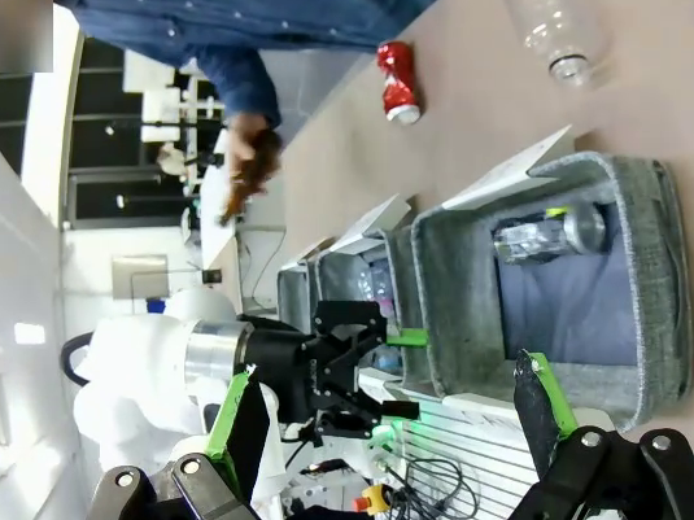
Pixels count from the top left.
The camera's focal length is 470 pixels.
Tell me whether the spot at pixel (406, 314) is closer to the camera than the spot at pixel (568, 514).
No

what depth is the spot at pixel (520, 95) at
About 49.7 centimetres

the spot at pixel (514, 135) vs the spot at pixel (667, 392), which is further away
The spot at pixel (514, 135)

From where this photo was taken, how far away is the spot at pixel (559, 22)?
About 40.6 centimetres

Measure the straight-line distance from the spot at pixel (520, 95) to the spot at pixel (572, 113).
About 9.1 centimetres

distance camera the spot at pixel (572, 113)
About 42.1 centimetres

